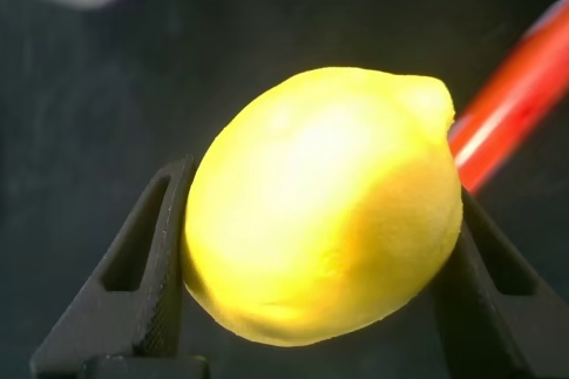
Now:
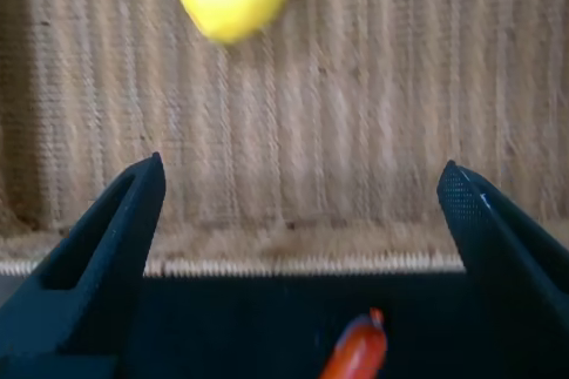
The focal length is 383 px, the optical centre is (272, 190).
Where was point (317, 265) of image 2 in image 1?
out of view
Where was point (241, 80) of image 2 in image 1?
out of view
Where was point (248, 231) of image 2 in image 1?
out of view
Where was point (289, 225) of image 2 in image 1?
out of view
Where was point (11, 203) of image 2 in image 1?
out of view
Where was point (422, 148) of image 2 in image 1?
out of view
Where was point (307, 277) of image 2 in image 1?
out of view
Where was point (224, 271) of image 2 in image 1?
out of view
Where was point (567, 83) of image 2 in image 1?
out of view
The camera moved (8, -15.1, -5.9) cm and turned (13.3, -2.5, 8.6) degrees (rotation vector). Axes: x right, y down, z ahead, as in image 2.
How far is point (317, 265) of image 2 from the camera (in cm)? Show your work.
Match in image 1: out of view, so can't triangulate
Depth ≈ 18.0 cm
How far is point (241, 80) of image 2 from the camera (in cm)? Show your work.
Match in image 1: out of view, so can't triangulate
Depth ≈ 23.6 cm
